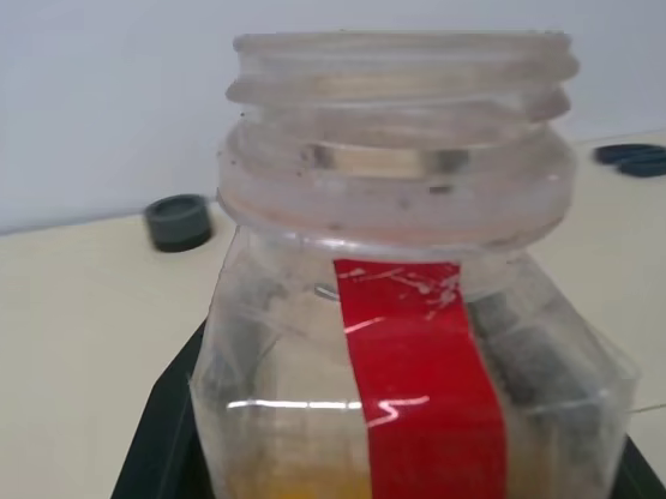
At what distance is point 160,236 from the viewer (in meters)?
0.400

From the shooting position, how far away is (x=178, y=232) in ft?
1.287

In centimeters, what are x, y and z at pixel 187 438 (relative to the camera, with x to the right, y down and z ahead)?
(-2.0, 2.6, 6.3)

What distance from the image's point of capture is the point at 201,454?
0.064m

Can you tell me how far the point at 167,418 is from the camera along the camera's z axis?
66 mm

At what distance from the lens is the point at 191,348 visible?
7.7 centimetres

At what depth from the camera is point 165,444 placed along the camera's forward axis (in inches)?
2.46

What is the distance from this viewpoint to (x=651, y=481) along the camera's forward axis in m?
0.067

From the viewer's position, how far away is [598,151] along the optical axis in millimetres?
468

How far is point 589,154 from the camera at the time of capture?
0.457 m
